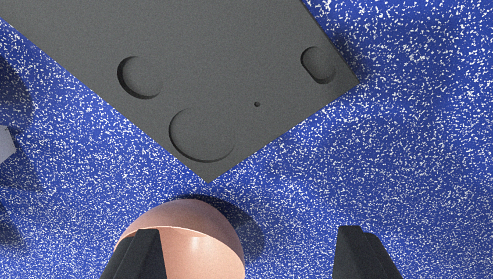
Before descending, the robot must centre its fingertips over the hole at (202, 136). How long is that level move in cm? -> 6.6 centimeters.
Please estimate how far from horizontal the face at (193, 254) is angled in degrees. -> 51 deg.
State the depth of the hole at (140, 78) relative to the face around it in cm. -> 0.6 centimeters.
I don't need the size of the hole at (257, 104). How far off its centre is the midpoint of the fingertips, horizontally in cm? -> 2.3 centimeters.
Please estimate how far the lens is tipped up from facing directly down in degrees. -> 35 deg.
